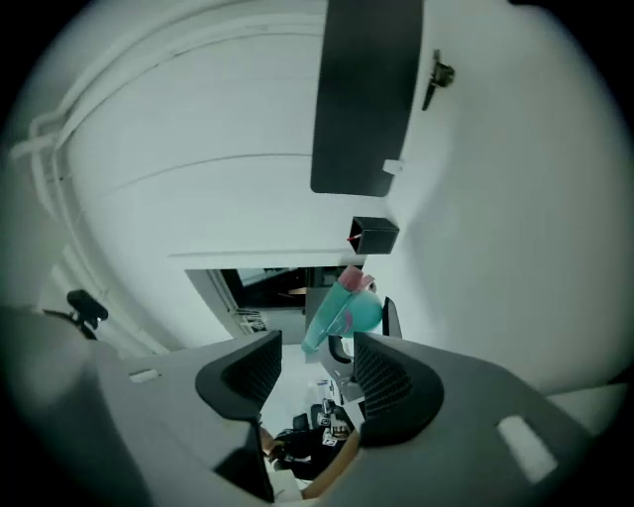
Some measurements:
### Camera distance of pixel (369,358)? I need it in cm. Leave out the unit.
8.9

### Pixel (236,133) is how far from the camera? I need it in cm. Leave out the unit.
42.8

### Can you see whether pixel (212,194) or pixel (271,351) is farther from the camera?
pixel (212,194)

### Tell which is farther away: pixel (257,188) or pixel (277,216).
pixel (277,216)

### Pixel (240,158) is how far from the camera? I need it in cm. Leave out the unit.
48.8

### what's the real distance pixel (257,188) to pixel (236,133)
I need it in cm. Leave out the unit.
23.6

